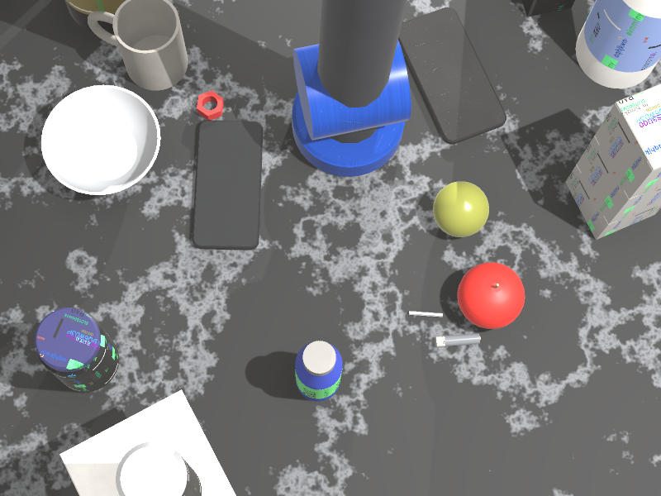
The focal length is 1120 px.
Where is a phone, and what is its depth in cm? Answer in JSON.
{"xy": [450, 76], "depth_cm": 120.9}
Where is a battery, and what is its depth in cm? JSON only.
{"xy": [458, 340], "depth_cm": 112.1}
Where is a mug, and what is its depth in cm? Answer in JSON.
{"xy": [146, 34], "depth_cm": 121.4}
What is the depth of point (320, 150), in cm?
115.1
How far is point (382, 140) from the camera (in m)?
1.16
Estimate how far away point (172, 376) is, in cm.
111.4
